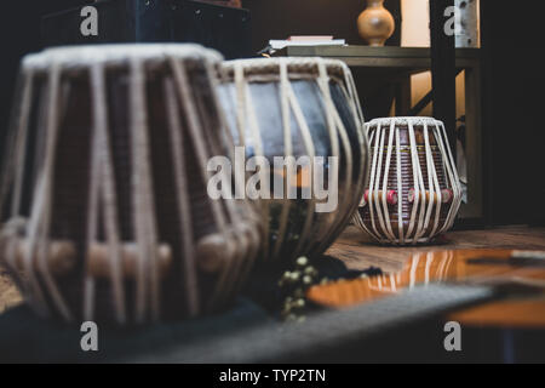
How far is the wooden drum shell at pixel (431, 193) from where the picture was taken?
1.622 meters
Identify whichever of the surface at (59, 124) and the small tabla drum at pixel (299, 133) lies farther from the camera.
The small tabla drum at pixel (299, 133)
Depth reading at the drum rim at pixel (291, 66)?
1.155 meters
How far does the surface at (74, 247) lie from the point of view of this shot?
0.870 meters
